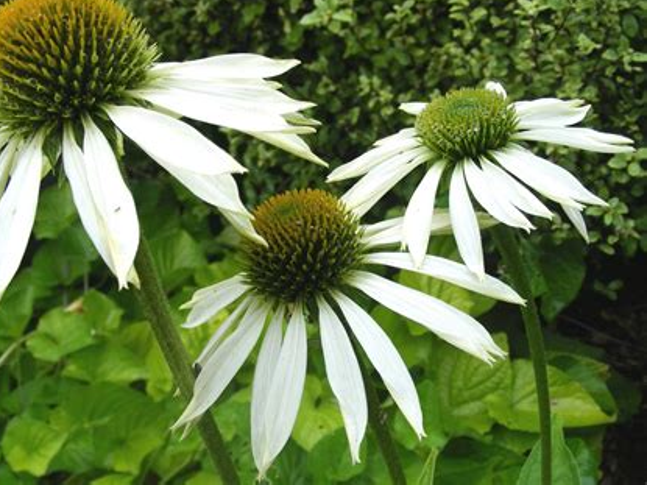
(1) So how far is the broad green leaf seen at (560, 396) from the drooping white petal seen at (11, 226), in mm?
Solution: 279 mm or so.
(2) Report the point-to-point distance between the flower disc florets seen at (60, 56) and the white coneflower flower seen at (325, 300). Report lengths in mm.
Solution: My estimate is 83 mm.
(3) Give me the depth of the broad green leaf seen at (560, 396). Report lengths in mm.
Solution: Around 504 mm.
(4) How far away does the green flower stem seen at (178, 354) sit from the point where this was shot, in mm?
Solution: About 291 mm.
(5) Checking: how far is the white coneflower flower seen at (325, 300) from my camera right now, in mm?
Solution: The depth is 321 mm.
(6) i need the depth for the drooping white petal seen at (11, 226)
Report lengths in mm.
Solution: 283 mm or so.
